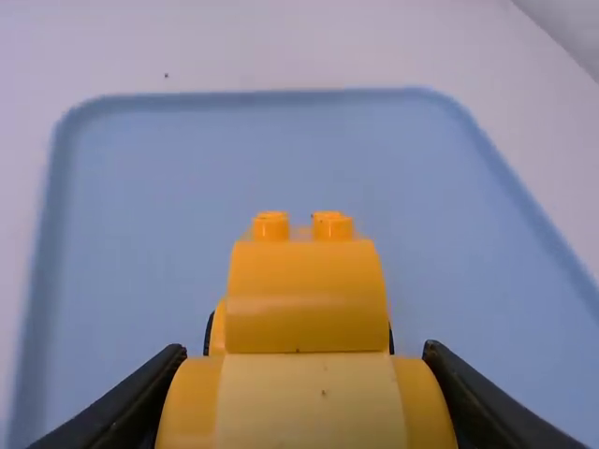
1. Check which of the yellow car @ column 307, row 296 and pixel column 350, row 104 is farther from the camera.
Pixel column 350, row 104 sits farther back.
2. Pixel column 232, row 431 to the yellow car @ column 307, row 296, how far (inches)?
Just about 1.1 in.
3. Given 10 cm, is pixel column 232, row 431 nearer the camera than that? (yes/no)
yes
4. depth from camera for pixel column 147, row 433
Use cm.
Roughly 7.2 cm from the viewpoint.
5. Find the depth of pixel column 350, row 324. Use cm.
7.6 cm, roughly.
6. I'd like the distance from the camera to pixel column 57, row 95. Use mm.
Its depth is about 237 mm.
